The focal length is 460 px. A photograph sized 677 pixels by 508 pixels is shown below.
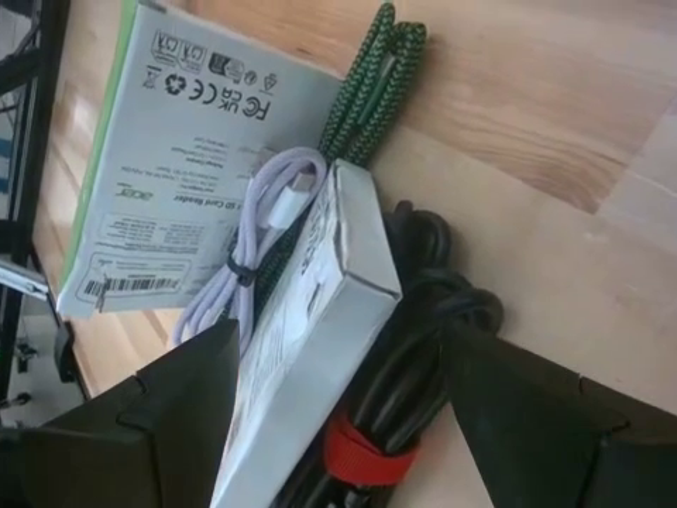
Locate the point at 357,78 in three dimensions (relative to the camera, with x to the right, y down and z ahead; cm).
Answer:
(0.6, -6.2, 16.5)

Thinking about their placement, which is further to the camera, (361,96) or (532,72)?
(361,96)

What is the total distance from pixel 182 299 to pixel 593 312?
152mm

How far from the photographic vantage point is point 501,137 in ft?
0.464

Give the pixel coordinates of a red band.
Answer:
[356,455]

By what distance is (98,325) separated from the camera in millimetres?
375

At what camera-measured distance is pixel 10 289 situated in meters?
0.570

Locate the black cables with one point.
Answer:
[423, 369]

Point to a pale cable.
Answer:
[267, 225]

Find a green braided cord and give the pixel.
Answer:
[374,78]

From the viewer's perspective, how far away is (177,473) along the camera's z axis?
6.6 centimetres

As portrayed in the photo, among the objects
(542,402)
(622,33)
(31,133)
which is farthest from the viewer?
(31,133)

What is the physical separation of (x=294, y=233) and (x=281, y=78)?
0.188 feet

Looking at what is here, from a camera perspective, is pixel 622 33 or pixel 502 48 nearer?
pixel 622 33

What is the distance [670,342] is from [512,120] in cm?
7.0

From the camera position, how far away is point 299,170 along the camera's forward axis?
0.164m

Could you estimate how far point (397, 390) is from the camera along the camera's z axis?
13.0cm

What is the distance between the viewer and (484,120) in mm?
145

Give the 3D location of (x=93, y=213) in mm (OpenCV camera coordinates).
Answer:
(-85, -14, 153)

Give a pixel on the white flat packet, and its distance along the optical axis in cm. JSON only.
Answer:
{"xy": [310, 332], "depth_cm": 10.3}

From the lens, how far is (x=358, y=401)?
135 mm

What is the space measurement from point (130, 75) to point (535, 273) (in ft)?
0.424
